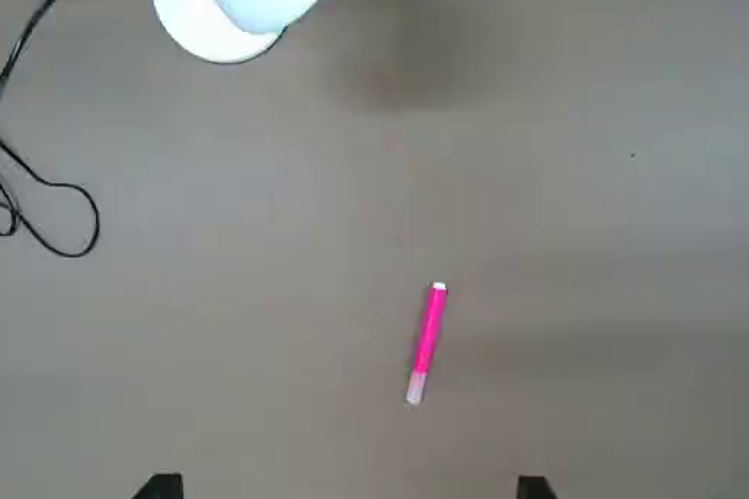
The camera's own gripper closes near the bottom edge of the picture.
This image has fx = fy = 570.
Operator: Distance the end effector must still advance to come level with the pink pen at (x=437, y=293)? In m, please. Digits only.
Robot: 0.435
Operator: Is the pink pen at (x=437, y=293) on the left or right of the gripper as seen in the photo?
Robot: right
